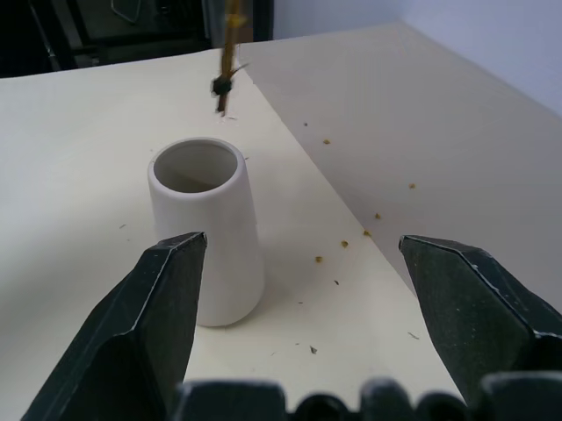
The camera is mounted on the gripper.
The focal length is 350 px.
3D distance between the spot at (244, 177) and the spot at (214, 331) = 134mm
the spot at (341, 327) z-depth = 279mm
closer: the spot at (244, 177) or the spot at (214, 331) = the spot at (244, 177)
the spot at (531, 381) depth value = 50mm
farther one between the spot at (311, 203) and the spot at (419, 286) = the spot at (311, 203)
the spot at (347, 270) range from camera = 319mm
